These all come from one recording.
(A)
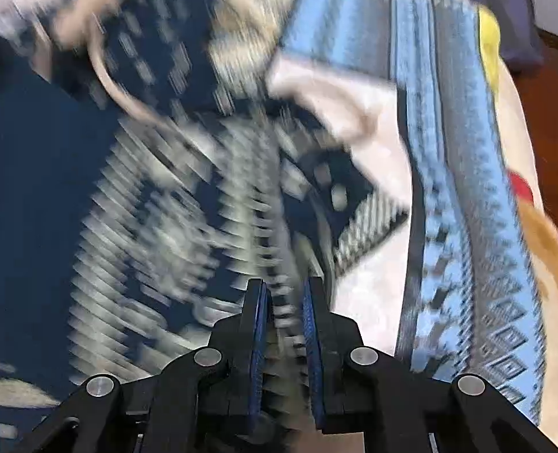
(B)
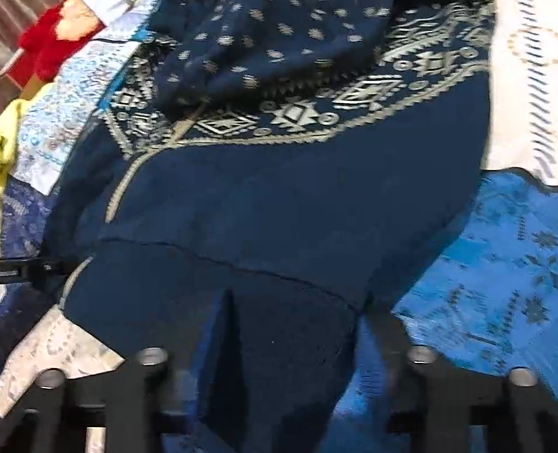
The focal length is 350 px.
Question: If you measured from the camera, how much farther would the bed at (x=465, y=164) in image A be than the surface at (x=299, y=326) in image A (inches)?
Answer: 3.0 inches.

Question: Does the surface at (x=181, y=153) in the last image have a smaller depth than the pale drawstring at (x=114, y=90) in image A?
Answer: No.

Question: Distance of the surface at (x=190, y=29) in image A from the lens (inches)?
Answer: 7.9 inches.

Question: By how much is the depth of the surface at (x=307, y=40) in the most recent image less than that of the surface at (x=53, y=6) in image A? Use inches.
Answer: 3.7 inches.

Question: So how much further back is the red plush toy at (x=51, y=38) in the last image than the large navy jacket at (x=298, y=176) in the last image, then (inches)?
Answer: 14.3 inches.

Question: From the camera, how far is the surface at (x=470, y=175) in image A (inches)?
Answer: 7.8 inches.

